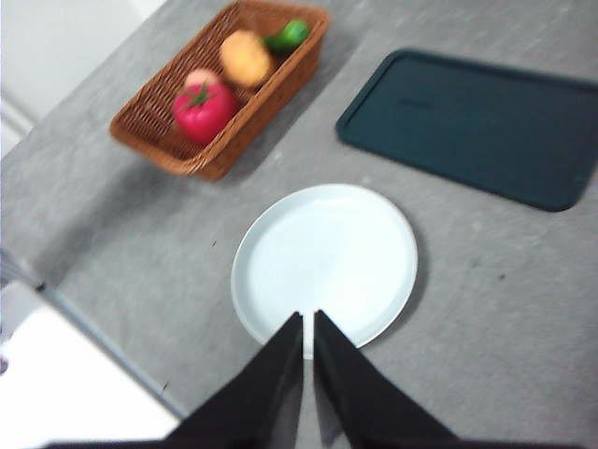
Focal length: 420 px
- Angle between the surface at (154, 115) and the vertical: 13°
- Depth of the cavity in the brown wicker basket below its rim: 5.3 centimetres
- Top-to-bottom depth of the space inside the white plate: 1.3 centimetres
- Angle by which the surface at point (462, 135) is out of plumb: 89°
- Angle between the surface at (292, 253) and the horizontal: 1°
